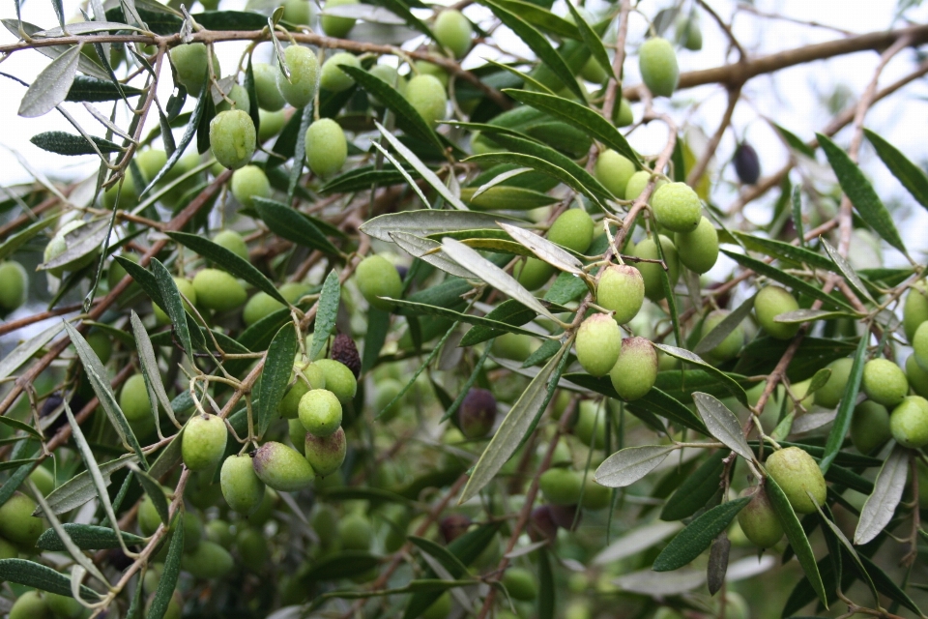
the dark green leaf at (787, 280) or the narrow lanceolate leaf at (513, 428) nearer to camera
=> The narrow lanceolate leaf
Which is the closer of the two, the point at (780, 356) or the green olive with spot at (634, 368)?
=> The green olive with spot at (634, 368)
What's the depth of the green olive at (797, 478) in this frame?
=> 13.7 in
So how far is the narrow lanceolate leaf at (513, 428) from the green olive with spot at (634, 368)?
=> 1.6 in
What is the direct line distance between the dark green leaf at (787, 280) and the green olive at (797, 478)?
=> 3.0 in
From the camera, how far is the point at (687, 380)?
=> 15.6 in
What's the distance between the point at (687, 380) and the point at (611, 164)?
=> 3.5 in
Guess how far the point at (303, 365) is from the lens.
=> 13.8 in
